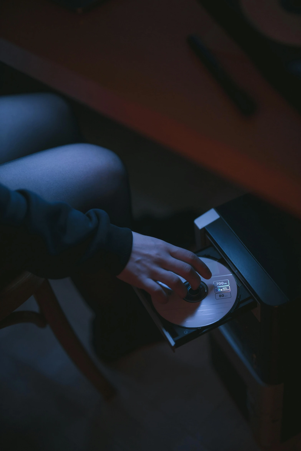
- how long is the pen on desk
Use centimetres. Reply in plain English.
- The longest measurement of the pen on desk is around 13.7 centimetres.
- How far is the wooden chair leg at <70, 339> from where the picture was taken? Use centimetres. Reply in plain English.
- From the viewpoint of this photo, the wooden chair leg at <70, 339> is 96.3 centimetres away.
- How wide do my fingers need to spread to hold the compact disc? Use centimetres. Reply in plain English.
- The physical width of the compact disc comes out to 11.2 centimetres.
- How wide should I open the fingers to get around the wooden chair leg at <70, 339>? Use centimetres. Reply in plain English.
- The wooden chair leg at <70, 339> measures 3.2 centimetres across.
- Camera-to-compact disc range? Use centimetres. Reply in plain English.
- The camera sees the compact disc at a depth of 74.1 centimetres.
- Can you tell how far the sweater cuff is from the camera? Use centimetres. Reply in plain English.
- Measured from the camera, the sweater cuff is 73.0 centimetres away.
